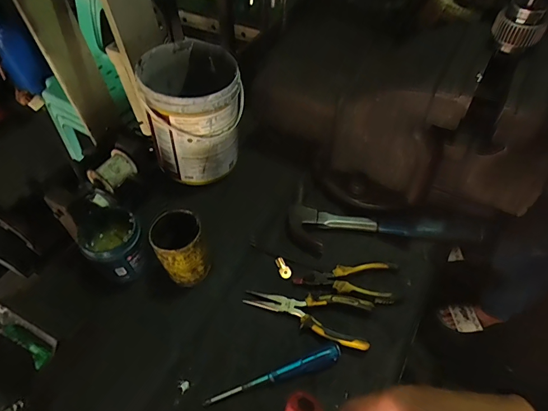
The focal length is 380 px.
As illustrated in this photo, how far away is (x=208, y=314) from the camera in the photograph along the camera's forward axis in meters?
0.598

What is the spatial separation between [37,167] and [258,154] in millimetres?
2007

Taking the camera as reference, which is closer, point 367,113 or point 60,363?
point 60,363

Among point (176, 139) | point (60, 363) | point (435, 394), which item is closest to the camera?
point (435, 394)

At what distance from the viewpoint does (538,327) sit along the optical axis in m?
1.860

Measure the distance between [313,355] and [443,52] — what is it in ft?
1.789

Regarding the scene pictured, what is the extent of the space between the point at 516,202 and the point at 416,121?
8.96 inches

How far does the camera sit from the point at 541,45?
0.502m

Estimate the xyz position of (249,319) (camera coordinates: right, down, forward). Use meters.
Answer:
(-0.039, 0.180, 0.592)

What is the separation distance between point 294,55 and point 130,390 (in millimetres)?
693

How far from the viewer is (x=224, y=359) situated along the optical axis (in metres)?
0.558

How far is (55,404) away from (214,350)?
0.209m

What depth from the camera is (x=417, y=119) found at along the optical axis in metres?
0.537

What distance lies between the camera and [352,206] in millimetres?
695

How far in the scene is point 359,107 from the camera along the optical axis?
1.974ft

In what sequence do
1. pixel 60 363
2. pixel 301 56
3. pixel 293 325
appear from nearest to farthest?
pixel 60 363, pixel 293 325, pixel 301 56

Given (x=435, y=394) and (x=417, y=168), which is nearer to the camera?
(x=435, y=394)

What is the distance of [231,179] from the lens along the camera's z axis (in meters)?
0.764

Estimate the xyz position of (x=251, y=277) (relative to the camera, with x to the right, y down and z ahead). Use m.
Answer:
(-0.039, 0.121, 0.636)

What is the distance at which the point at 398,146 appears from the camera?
0.609 m

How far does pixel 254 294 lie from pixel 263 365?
0.108 metres

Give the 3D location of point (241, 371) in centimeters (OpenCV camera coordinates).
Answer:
(-4.7, 24.0, 54.3)

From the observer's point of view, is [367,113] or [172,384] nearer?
[172,384]
